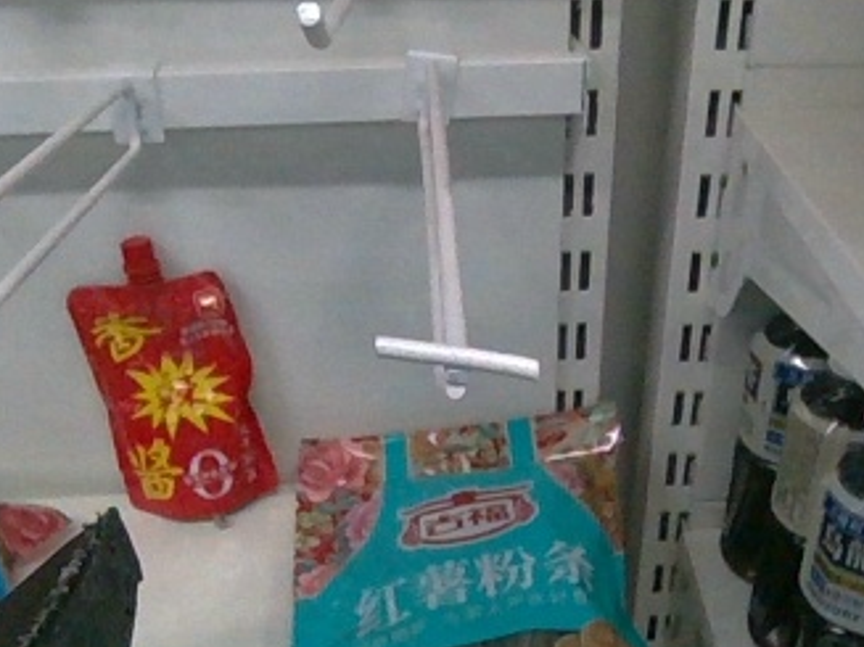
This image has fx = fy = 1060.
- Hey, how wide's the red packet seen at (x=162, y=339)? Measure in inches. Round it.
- 3 inches
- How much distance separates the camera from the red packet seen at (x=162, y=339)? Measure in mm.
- 607 millimetres
